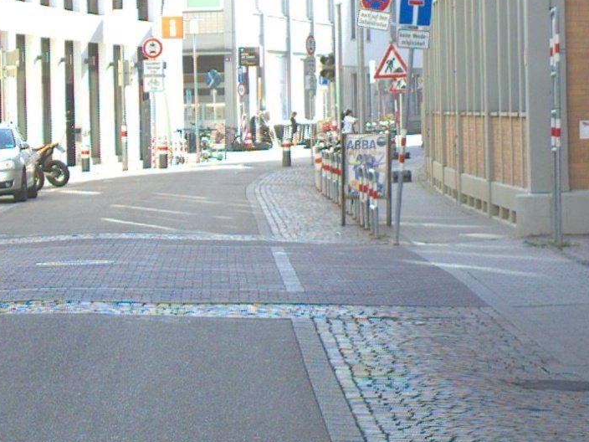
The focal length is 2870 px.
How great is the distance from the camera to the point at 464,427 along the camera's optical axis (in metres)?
14.4

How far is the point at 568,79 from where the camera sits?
34.3 metres

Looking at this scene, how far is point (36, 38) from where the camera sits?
79124 millimetres

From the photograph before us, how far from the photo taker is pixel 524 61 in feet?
127

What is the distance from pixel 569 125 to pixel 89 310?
13.4 m

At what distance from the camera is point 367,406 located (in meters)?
15.3

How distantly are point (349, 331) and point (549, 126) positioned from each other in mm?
15649

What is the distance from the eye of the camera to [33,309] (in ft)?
72.4

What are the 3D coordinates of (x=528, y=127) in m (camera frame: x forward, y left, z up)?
(38.12, -3.10, 1.23)

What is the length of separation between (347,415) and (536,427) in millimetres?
1036

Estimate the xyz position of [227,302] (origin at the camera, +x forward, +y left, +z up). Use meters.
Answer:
(23.02, 0.54, -0.65)

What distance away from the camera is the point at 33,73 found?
6712 centimetres

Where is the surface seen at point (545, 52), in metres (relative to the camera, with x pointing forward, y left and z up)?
(36.70, -3.20, 2.14)

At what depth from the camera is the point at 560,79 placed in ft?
112

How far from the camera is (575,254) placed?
3037cm

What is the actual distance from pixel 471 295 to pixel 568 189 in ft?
34.3
